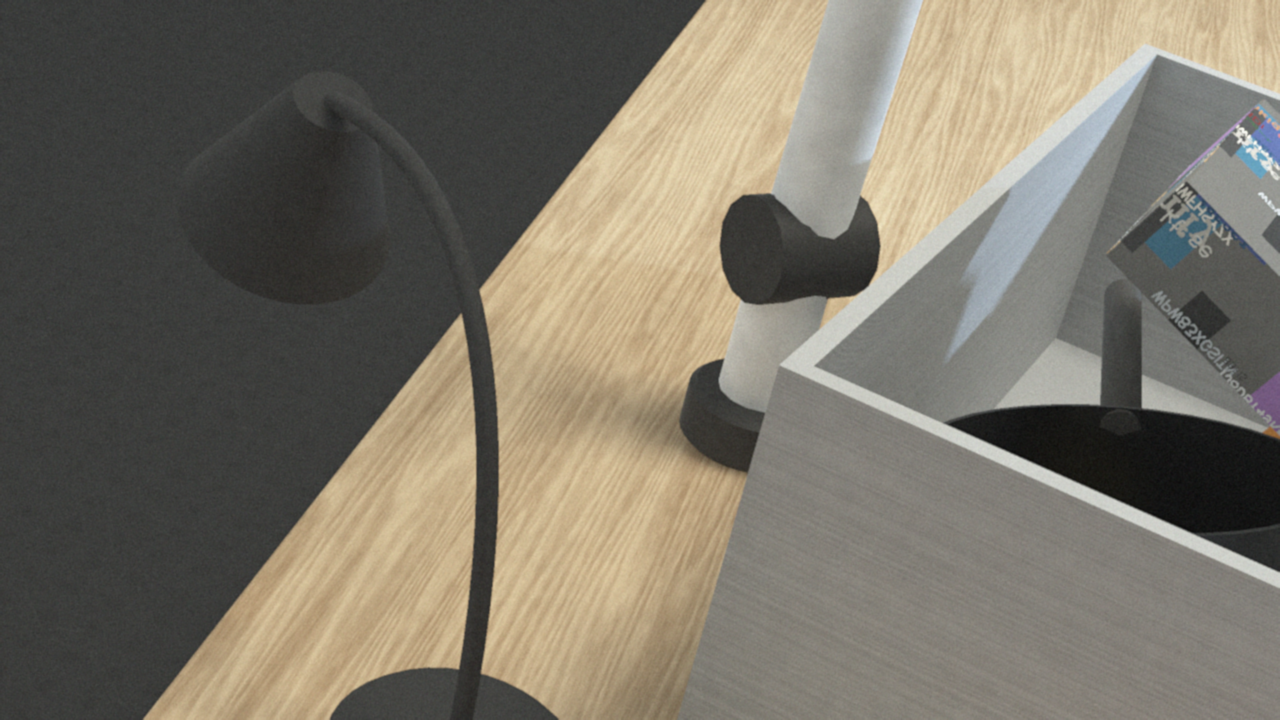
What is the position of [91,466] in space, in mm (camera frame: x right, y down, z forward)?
(-641, 125, 2578)

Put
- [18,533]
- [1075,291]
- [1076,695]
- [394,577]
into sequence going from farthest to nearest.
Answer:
[18,533] → [1075,291] → [394,577] → [1076,695]

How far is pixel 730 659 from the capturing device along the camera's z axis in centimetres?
103.0

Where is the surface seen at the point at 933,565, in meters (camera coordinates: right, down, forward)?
(0.128, 0.090, 0.961)

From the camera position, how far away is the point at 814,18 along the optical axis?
2014 millimetres

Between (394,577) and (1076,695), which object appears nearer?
(1076,695)

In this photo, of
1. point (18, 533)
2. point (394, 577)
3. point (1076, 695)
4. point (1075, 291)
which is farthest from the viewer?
point (18, 533)

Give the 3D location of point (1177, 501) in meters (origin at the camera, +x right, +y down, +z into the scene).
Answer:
(0.281, 0.074, 1.154)

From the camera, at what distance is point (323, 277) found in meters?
1.108

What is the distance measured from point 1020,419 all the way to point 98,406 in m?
1.762

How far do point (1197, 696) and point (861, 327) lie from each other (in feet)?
0.735

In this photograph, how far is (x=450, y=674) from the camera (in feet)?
3.451

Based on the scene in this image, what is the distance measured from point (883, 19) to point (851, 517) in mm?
325

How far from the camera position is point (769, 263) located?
124.0 cm

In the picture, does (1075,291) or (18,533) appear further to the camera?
(18,533)

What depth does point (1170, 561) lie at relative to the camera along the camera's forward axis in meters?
0.908

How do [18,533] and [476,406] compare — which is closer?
[476,406]

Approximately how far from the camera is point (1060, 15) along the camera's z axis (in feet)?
7.144

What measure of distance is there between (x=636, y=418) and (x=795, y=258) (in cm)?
16.1

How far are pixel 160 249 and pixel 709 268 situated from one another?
1.690 metres

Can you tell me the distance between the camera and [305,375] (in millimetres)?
2854

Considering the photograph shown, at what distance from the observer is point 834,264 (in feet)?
4.101

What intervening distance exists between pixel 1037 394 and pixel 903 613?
51.7cm
